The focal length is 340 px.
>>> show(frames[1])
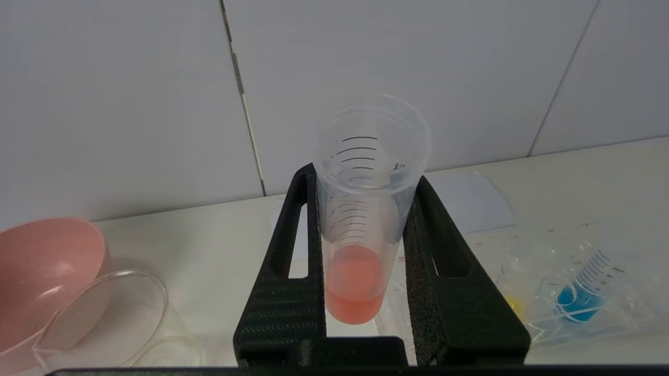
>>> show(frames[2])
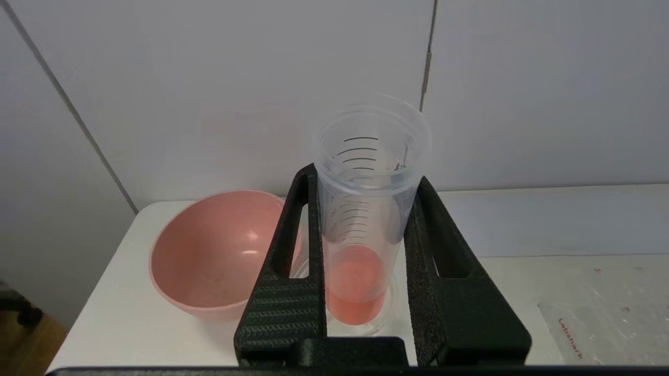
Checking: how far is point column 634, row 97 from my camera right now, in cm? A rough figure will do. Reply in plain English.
The range from the camera to point column 634, row 97 is 39 centimetres.

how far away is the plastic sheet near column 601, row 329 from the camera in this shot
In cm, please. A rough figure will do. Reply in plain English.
From the viewpoint of this photo, the plastic sheet near column 601, row 329 is 32 centimetres away.

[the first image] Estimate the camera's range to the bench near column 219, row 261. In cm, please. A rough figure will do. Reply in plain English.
Seen from the camera, the bench near column 219, row 261 lies at a depth of 39 centimetres.

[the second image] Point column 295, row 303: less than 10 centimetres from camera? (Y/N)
Y

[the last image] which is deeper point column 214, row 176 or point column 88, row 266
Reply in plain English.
Measured from the camera, the farther of point column 214, row 176 and point column 88, row 266 is point column 88, row 266.

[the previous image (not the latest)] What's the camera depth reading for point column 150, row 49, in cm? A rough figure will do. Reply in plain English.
Measured from the camera, point column 150, row 49 is 32 centimetres away.

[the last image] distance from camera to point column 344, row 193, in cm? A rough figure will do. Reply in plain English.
Point column 344, row 193 is at a depth of 10 centimetres.

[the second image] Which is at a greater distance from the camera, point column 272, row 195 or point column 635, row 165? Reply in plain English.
Comparing how far point column 272, row 195 and point column 635, row 165 are from the camera, the farther is point column 635, row 165.

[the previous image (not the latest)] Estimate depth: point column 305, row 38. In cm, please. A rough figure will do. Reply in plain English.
Measured from the camera, point column 305, row 38 is 34 centimetres away.

